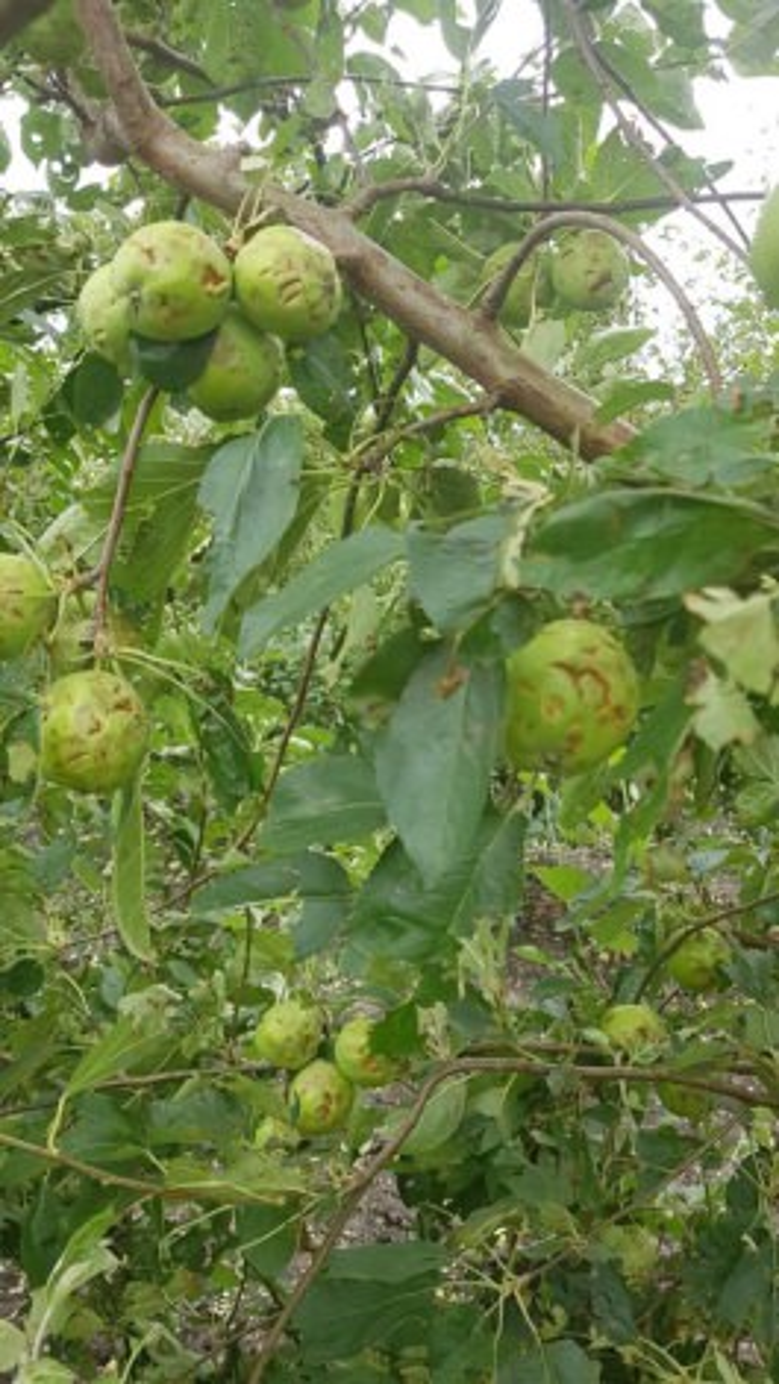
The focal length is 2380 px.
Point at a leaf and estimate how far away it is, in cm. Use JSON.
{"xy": [439, 759], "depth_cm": 83.9}
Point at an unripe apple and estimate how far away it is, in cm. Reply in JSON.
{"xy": [568, 697], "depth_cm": 86.4}
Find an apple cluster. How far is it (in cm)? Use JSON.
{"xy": [213, 307], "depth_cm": 101.2}
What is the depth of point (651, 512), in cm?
82.6
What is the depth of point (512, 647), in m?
0.85
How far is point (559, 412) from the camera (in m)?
1.00
